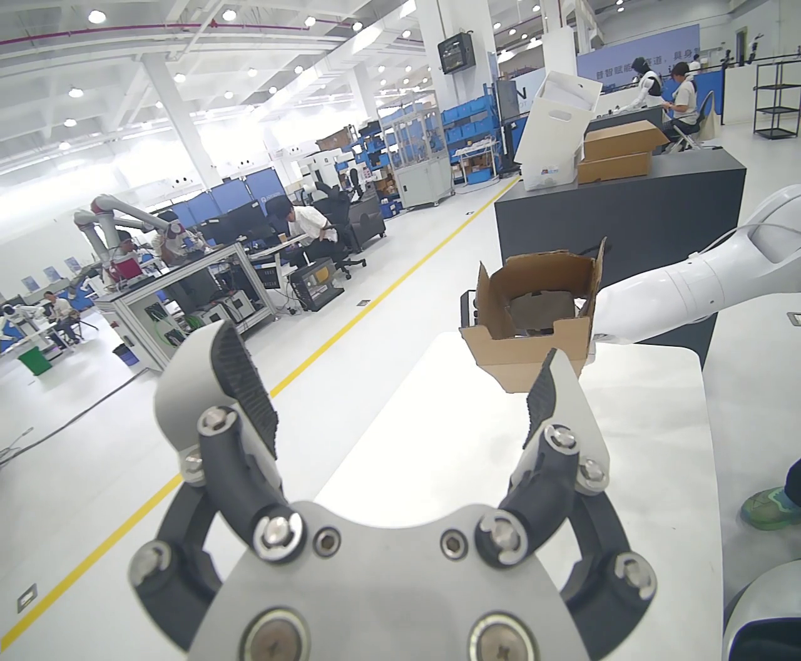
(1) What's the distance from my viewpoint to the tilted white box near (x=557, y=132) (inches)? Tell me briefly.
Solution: The distance between the lens and the tilted white box near (x=557, y=132) is 39.5 in.
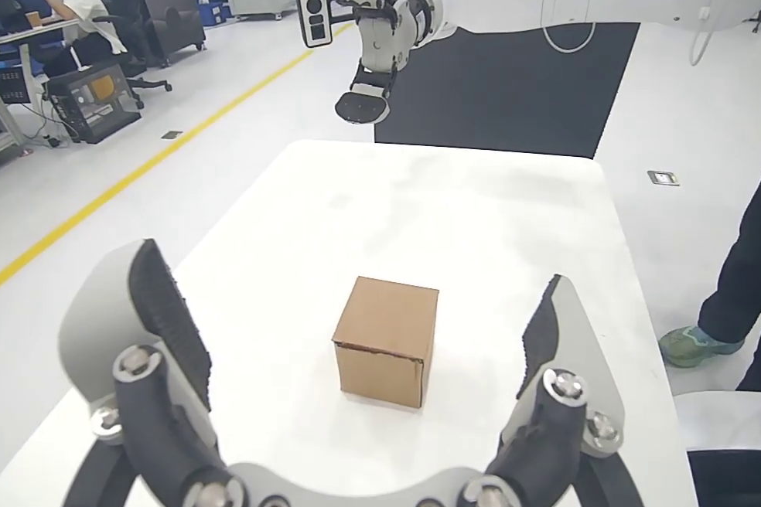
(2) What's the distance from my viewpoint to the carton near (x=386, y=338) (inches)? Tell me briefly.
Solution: The distance between the lens and the carton near (x=386, y=338) is 12.4 in.
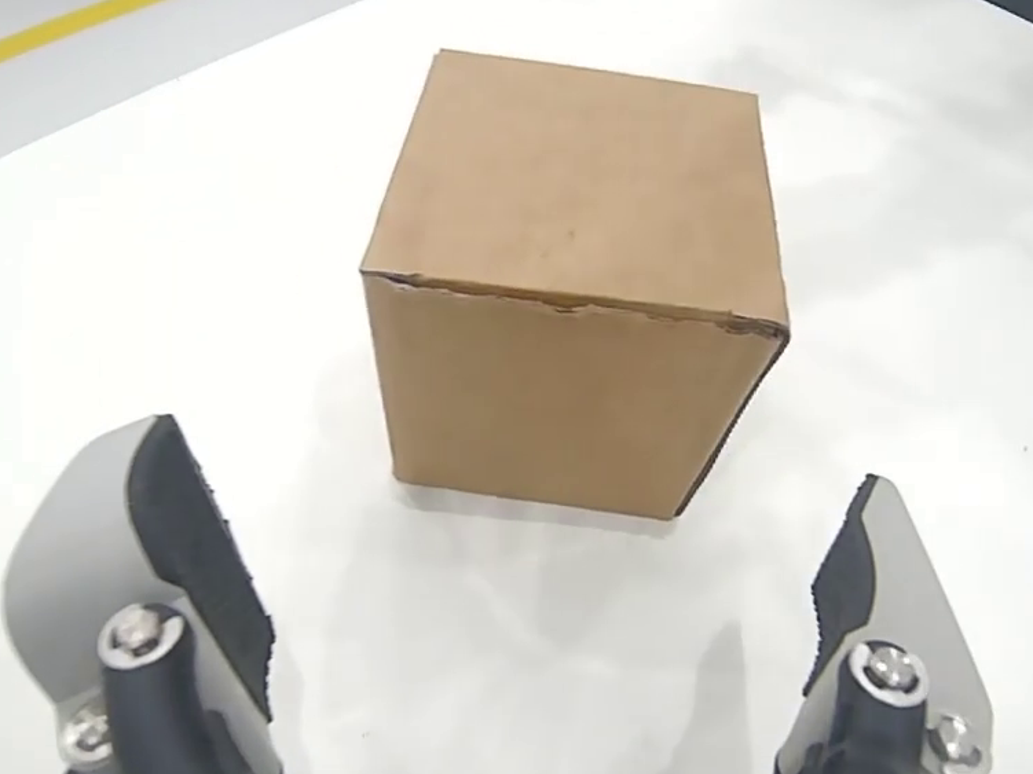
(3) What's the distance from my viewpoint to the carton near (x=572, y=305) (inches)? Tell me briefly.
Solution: The distance between the lens and the carton near (x=572, y=305) is 4.9 in.
